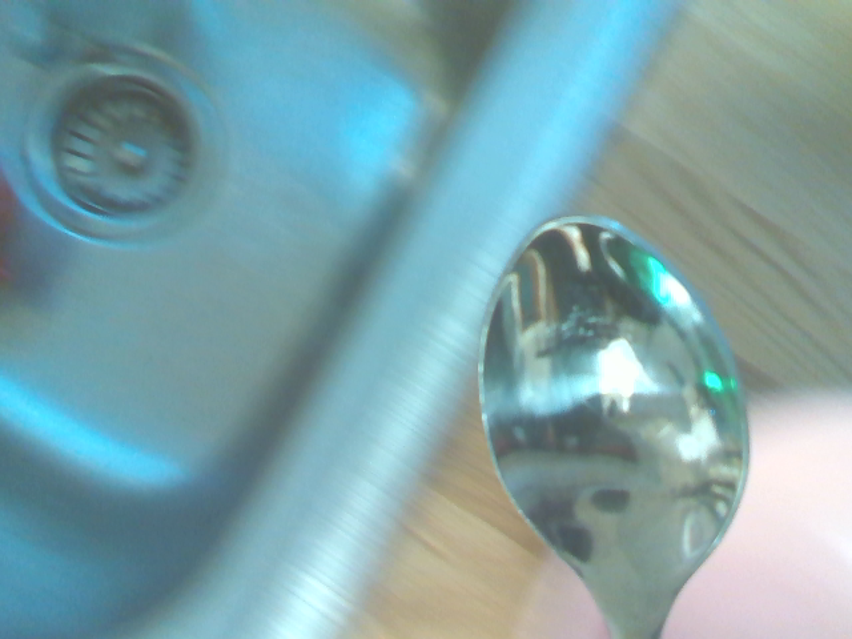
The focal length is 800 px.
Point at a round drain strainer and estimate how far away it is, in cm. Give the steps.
Pixel: (123, 140)
Endpoints: (52, 145), (191, 145)
Apparent size = 191 - 52 = 139 px
Actual size ≈ 8.0 cm
Distance from the camera = focal length × actual size / apparent size = 800 × 8.0 / 139 = 46.0 cm
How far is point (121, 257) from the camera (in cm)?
48.1
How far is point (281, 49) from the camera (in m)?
0.489
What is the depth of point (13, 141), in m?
0.479
